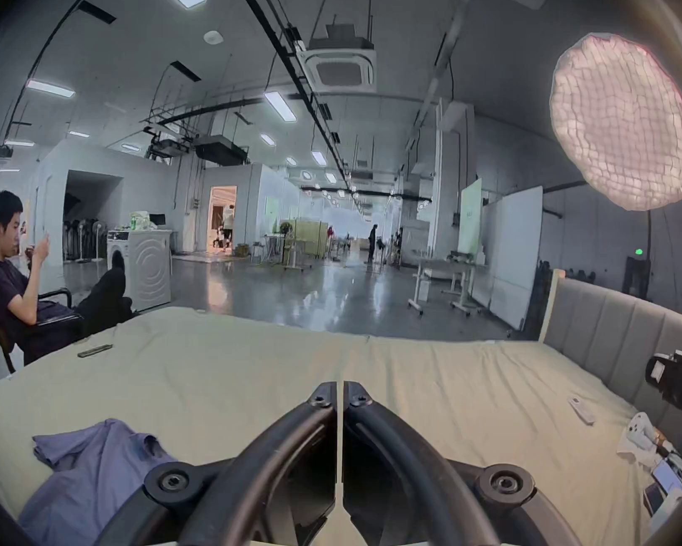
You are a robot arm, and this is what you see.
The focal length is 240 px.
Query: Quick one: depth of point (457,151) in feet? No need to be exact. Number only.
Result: 17
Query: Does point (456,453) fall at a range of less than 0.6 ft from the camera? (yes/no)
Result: no
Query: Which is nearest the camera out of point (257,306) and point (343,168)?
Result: point (257,306)
